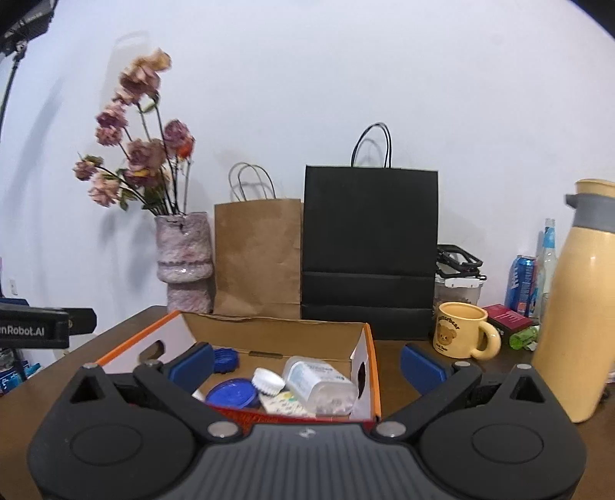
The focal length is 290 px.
The distance of the white cap located at (265, 380) from the cream mug located at (460, 323) is about 13.1 inches.
A grasp on the white cap located at (265, 380) requires a jaw opening of about 1.5 inches.
Between the cream mug located at (460, 323) and the blue disc located at (235, 393), the more distant from the lens is the cream mug.
Along the camera's viewing axis, the white cap located at (265, 380) is 13.3 inches out.
